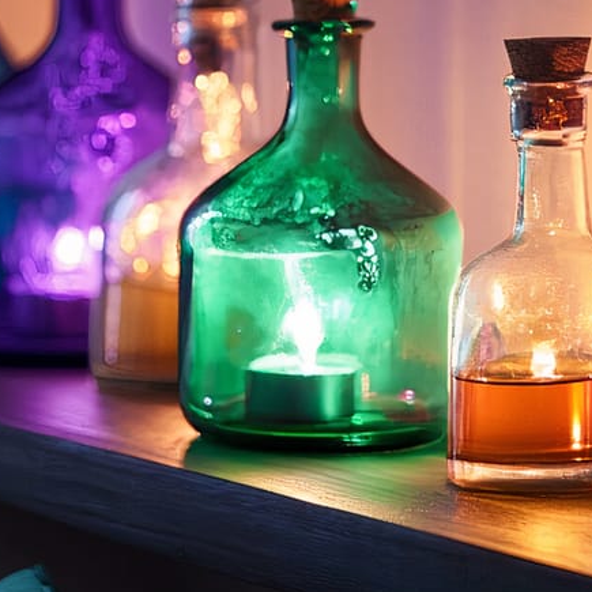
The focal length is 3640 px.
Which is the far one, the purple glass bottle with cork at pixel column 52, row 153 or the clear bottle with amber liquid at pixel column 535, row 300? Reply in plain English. The farther one is the purple glass bottle with cork.
